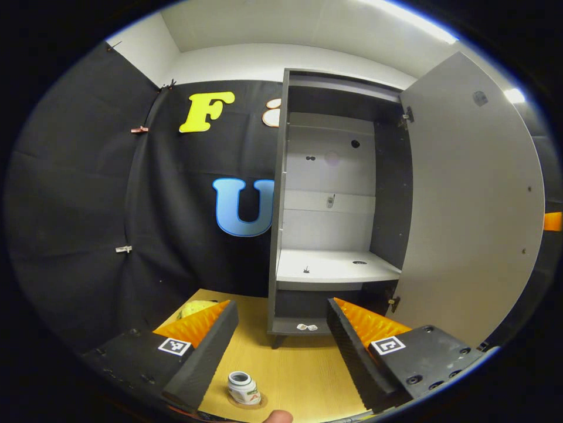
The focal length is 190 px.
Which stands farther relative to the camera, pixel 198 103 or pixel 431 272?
pixel 198 103

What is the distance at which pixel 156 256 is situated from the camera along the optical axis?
2.677 ft

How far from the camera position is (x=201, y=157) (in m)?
0.83

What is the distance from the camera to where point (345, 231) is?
0.68 m

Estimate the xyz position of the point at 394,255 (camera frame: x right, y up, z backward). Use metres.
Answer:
(0.340, -0.148, -0.477)

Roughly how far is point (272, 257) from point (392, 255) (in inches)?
14.49

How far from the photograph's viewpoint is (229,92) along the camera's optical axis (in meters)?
0.84

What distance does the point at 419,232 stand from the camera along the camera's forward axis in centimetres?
35.8

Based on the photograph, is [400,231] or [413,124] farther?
[400,231]

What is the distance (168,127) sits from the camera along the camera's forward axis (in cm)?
80.7

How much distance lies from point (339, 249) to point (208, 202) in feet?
2.07

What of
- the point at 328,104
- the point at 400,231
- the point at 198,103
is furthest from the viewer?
the point at 198,103

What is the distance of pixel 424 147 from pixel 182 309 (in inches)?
36.77

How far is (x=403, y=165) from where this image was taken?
17.77 inches

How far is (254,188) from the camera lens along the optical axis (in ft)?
2.79

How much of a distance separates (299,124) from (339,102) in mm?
201

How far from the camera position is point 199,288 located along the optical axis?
33.63 inches

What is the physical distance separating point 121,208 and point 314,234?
962 mm

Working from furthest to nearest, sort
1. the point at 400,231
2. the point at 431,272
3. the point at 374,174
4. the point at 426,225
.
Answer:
1. the point at 374,174
2. the point at 400,231
3. the point at 426,225
4. the point at 431,272

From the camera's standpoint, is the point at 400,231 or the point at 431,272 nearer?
the point at 431,272

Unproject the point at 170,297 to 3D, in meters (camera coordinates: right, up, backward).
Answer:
(-0.637, -0.561, -0.838)

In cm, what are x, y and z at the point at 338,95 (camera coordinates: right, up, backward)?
(17.0, 39.5, -44.3)

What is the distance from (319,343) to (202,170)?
979 mm
